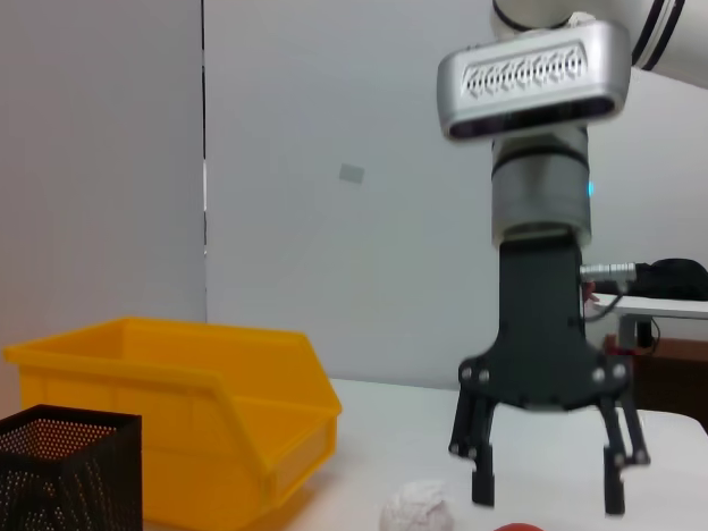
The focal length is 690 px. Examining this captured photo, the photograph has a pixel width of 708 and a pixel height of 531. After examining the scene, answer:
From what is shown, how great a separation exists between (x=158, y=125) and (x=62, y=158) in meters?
0.17

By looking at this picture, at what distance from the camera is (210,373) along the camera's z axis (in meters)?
0.45

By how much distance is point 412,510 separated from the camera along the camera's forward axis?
0.48 m

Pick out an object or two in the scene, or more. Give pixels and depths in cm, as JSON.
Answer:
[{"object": "paper ball", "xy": [419, 515], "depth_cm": 48.2}]

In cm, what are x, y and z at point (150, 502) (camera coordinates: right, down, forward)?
(-14.3, 16.6, 48.6)

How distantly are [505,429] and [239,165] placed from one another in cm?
45.6

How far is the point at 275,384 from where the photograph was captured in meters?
0.58

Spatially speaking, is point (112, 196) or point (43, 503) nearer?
point (43, 503)

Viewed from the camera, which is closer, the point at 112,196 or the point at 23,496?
the point at 23,496

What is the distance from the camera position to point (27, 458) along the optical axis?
33.4 cm

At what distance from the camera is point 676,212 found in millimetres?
2560

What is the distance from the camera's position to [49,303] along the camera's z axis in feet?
2.09

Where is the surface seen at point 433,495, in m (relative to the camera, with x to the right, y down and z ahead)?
(0.057, 0.164, 0.495)

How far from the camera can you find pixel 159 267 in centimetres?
80.3

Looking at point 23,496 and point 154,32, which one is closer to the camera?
point 23,496

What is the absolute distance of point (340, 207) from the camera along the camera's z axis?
861mm

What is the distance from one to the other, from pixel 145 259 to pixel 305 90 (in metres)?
0.28

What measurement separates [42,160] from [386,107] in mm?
395
